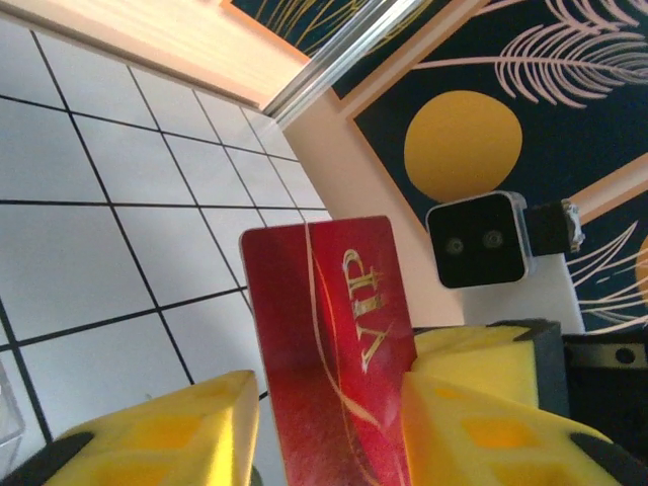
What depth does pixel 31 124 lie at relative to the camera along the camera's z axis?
12.52 inches

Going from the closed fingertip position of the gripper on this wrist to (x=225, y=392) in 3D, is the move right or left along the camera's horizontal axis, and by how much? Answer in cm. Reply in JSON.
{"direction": "left", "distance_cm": 2.1}

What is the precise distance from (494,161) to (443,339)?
548 mm

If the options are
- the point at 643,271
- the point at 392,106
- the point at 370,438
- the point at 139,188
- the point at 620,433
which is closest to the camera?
the point at 370,438

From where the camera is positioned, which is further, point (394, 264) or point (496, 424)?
point (394, 264)

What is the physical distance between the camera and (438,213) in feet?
0.638

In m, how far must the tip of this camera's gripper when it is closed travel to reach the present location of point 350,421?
0.008

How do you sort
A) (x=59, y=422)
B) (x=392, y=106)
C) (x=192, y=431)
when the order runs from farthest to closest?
(x=392, y=106) → (x=59, y=422) → (x=192, y=431)

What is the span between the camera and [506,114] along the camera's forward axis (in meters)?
0.598

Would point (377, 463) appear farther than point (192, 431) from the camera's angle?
Yes

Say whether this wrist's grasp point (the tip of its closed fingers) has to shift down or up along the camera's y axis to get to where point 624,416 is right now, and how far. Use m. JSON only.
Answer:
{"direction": "down", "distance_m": 0.027}

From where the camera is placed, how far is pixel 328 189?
73.6 cm

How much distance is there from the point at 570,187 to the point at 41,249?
62.7 centimetres

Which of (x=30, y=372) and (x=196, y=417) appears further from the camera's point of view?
(x=30, y=372)

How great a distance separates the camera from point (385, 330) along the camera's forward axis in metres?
0.104

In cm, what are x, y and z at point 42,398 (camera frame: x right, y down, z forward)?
(-15.8, 8.6, 22.4)

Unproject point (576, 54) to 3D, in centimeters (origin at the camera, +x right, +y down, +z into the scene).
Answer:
(35.5, -26.6, 55.2)

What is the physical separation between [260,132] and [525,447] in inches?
24.95

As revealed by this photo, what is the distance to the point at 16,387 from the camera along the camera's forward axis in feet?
0.715

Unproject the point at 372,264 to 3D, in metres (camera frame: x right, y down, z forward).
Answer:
(0.013, 0.005, 0.104)

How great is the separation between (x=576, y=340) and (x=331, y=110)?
0.640m

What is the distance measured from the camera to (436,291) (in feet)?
2.160

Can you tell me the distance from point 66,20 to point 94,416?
1.335 ft

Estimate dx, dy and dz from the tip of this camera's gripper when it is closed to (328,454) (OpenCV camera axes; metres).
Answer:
(0.000, 0.010, -0.010)

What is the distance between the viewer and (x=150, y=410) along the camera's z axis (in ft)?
0.234

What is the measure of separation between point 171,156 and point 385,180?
375mm

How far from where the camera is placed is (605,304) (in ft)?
1.816
